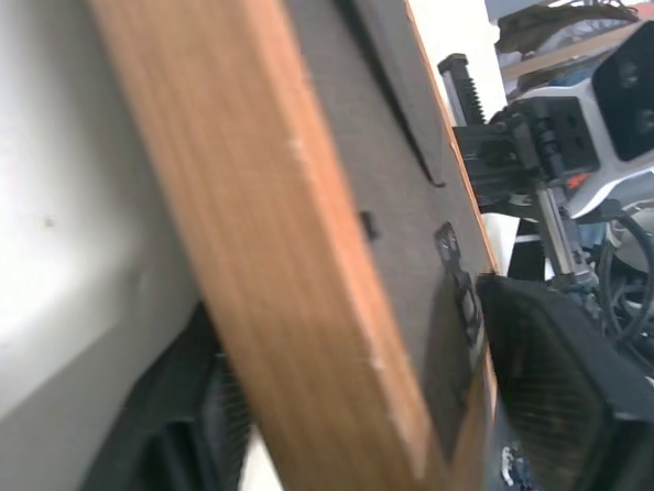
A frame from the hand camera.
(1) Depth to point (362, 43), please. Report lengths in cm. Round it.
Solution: About 9 cm from the camera.
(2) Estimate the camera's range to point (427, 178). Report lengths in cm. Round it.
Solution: Depth: 11 cm.
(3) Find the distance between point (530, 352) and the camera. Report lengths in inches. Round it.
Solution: 3 in or so.
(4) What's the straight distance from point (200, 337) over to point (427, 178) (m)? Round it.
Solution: About 0.07 m apart.
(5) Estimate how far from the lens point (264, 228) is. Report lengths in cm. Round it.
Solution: Point (264, 228) sits about 6 cm away.
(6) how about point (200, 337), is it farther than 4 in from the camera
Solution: no
